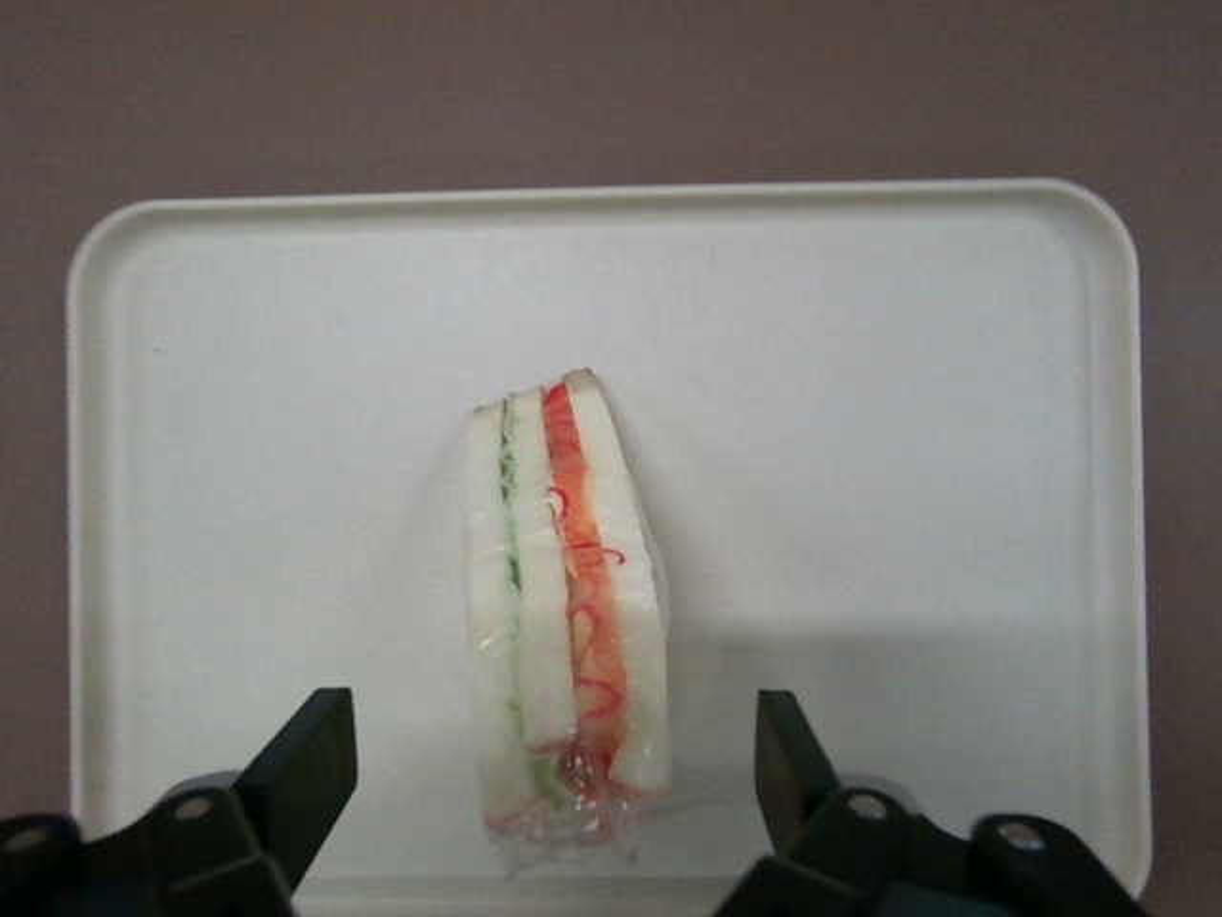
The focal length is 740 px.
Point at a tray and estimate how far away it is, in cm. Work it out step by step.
Pixel: (917, 478)
Edges: (70, 566), (1143, 540)
Span in pixels = sqrt((1143 - 70)^2 + (566 - 540)^2) = 1073 px
True span ≈ 38.7 cm
Depth = focal length * true span / span in pixels = 740 * 38.7 / 1073 = 26.7 cm
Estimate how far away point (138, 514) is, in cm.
27.2
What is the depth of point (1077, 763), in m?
0.26
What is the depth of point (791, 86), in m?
0.27
